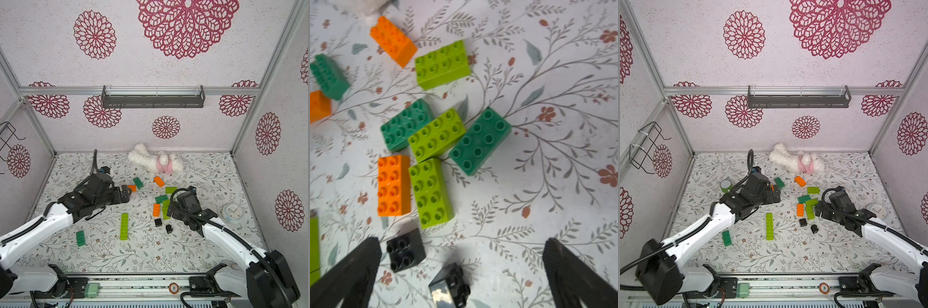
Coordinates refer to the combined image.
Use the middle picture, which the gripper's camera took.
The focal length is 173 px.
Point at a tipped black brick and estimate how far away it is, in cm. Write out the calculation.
Position in the image: (452, 282)
Opposite edges: (431, 296), (466, 282)
Apparent size = √((466 - 431)² + (296 - 282)²) = 38 px
Physical size ≈ 3.7 cm
Distance = focal length × physical size / apparent size = 173 × 3.7 / 38 = 16.8 cm
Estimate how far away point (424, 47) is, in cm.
23.5
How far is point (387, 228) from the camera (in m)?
0.217
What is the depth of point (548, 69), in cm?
18.4
